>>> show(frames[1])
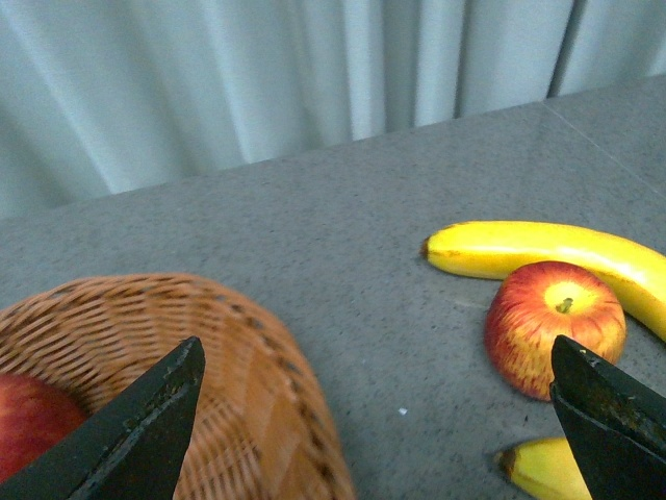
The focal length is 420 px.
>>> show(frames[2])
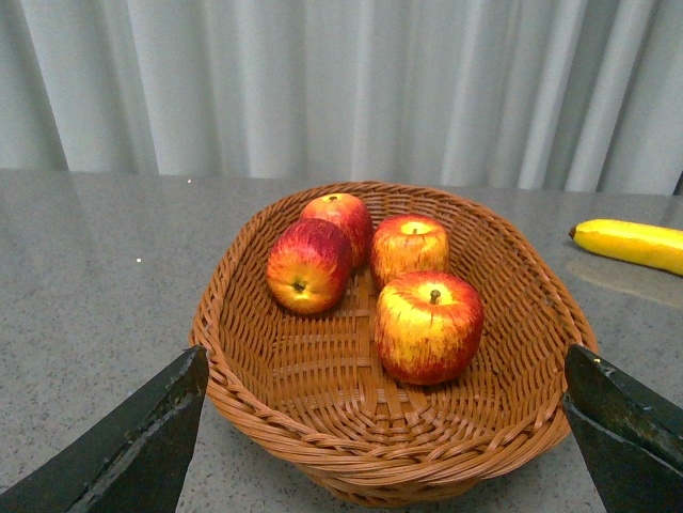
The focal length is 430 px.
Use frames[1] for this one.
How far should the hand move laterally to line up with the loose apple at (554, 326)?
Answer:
10.2 cm to the right.
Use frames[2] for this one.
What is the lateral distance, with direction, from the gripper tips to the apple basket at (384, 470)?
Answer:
0.8 cm to the right.
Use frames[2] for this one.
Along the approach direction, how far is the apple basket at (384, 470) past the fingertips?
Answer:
About 2.6 cm.
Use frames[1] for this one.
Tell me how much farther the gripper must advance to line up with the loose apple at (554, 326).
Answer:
About 8.3 cm.
